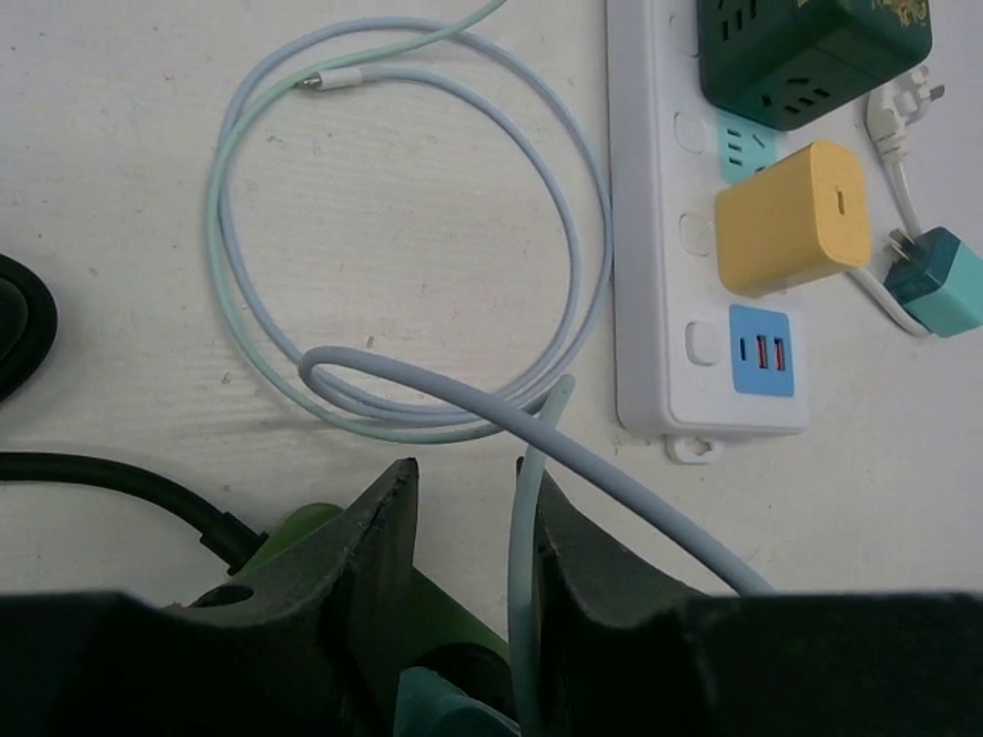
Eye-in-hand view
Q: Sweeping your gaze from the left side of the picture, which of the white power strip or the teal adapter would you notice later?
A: The teal adapter.
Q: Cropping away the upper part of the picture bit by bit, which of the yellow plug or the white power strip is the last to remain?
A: The white power strip.
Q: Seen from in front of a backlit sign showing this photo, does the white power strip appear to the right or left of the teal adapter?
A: Left.
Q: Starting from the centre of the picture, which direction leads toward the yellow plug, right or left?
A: Right.
